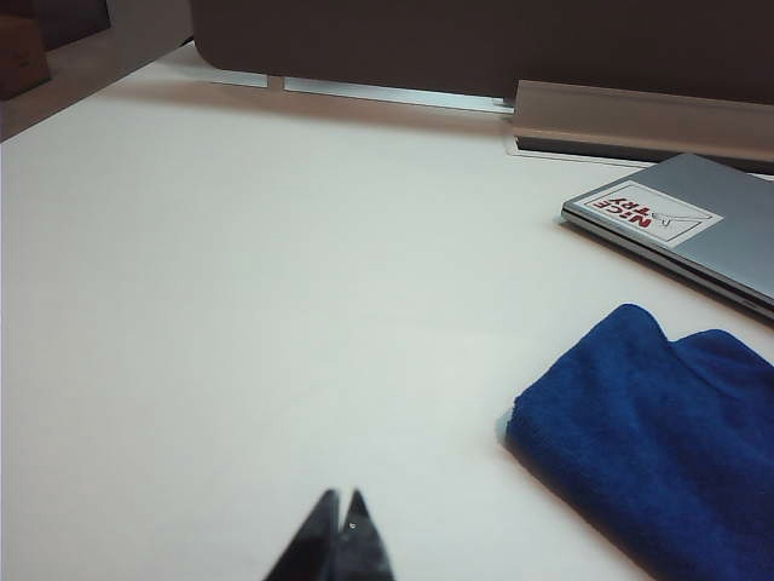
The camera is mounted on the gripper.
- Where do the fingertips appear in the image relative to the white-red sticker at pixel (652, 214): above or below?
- Below.
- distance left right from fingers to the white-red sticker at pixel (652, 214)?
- 22.1 cm right.
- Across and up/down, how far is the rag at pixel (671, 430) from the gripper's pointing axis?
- 14.1 cm right, then 10.9 cm down.
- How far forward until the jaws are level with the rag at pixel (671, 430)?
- 13.8 cm.
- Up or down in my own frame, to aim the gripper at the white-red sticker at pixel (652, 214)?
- Down.
